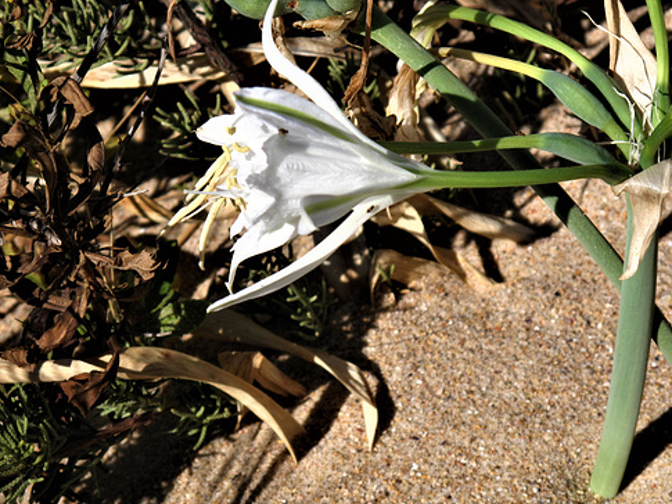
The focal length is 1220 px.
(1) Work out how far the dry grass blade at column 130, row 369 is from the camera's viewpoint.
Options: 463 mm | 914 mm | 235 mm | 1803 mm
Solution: 463 mm
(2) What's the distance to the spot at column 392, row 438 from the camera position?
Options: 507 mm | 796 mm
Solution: 507 mm
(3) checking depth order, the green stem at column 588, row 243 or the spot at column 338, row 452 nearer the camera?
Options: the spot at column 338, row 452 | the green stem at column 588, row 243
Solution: the green stem at column 588, row 243
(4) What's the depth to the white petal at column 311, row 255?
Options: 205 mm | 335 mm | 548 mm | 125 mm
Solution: 335 mm
